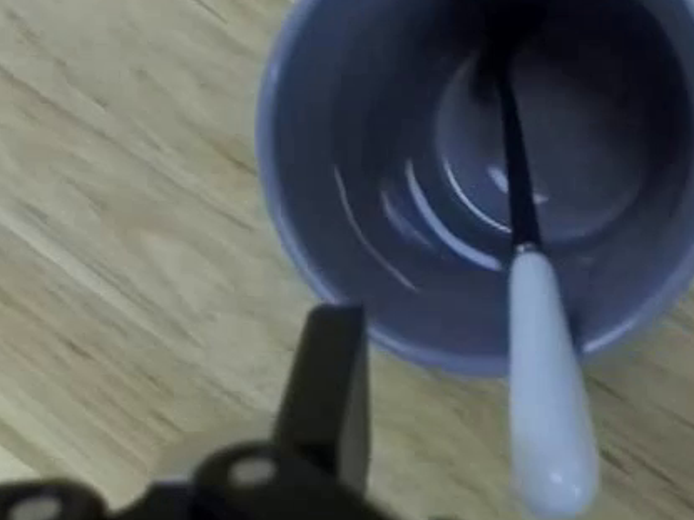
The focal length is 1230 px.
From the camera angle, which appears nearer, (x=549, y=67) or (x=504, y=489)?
(x=549, y=67)

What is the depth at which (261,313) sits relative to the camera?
1.164 feet

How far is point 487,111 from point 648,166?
0.045 metres

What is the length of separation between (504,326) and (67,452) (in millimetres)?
190

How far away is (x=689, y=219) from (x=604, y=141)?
0.111 metres

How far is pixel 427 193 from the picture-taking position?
0.318 meters

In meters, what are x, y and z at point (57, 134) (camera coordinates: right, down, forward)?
(-0.082, -0.037, 0.363)

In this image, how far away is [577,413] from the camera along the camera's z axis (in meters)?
0.186

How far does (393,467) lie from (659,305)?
16.1cm

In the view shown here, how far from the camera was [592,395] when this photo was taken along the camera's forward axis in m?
0.335

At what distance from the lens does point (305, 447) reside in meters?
0.125

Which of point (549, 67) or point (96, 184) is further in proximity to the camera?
point (96, 184)

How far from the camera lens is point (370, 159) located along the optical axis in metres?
0.269

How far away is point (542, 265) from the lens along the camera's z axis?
0.218 metres

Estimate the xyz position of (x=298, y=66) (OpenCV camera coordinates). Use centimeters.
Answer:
(-0.8, -3.5, 21.9)

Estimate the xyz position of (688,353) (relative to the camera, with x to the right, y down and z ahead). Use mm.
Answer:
(93, 26, 328)

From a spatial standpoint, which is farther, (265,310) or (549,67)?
(265,310)

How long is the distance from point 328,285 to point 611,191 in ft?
0.425

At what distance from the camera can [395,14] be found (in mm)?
251

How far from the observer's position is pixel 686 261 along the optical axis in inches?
7.96

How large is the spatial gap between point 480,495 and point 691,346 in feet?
0.238
